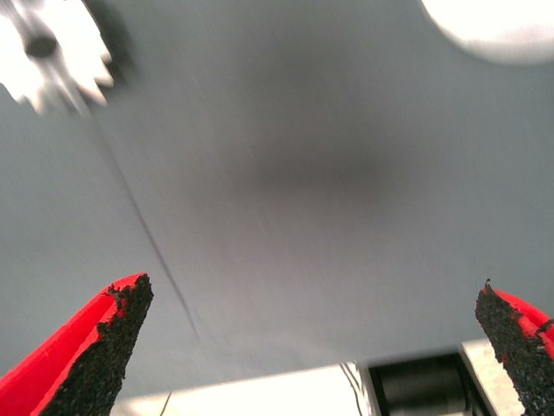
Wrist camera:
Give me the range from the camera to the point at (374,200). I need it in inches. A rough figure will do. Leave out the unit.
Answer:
9
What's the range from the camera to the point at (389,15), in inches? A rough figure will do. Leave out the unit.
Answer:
6
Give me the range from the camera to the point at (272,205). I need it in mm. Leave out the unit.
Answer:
214
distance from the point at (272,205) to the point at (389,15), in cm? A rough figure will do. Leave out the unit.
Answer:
12
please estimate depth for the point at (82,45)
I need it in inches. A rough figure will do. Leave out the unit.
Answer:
6
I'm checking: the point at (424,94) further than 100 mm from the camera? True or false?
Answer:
true
